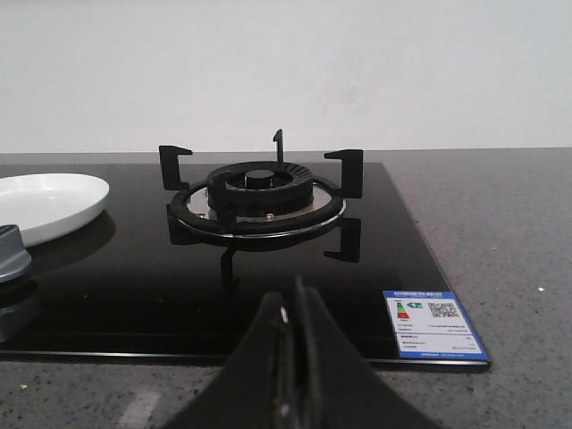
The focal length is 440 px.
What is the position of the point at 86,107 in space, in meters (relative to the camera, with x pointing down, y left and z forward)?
(-0.156, 0.319, 0.719)

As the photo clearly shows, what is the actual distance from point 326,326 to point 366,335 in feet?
0.563

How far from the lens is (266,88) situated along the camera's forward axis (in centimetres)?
69.1

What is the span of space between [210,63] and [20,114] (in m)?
0.331

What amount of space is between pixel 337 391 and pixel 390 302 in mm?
222

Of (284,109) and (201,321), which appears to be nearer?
(201,321)

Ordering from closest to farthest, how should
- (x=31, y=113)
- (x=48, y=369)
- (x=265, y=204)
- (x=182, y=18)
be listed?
(x=48, y=369) → (x=265, y=204) → (x=182, y=18) → (x=31, y=113)

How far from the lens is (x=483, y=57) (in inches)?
25.87

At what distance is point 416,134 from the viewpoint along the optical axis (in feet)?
2.303

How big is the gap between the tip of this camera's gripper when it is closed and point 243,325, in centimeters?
15.7

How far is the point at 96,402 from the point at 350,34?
59.2cm

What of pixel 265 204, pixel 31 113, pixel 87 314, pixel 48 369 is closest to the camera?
pixel 48 369

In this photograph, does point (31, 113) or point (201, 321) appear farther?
point (31, 113)

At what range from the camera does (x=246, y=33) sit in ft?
2.180

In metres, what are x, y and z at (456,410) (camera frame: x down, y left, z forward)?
(0.097, -0.081, 0.208)

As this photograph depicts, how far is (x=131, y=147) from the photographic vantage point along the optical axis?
2.423 feet

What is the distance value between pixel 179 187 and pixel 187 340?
25.3 cm

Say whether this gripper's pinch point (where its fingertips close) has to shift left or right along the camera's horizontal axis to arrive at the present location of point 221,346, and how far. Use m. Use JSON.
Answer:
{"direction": "left", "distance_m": 0.038}

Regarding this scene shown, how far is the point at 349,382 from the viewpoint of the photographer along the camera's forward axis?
2.85 inches

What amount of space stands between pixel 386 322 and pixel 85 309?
190mm

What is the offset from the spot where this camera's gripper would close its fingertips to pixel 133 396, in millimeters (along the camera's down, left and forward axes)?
(64, 78, 106)

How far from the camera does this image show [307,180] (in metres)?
0.428

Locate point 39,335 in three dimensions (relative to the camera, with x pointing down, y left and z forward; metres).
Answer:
(0.078, 0.144, 0.263)

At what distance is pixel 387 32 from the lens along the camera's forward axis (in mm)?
653

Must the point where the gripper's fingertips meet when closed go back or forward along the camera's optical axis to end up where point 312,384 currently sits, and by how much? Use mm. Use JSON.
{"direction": "back", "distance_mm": 44}

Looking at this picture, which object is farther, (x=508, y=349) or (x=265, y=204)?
(x=265, y=204)

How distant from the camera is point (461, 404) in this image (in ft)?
0.695
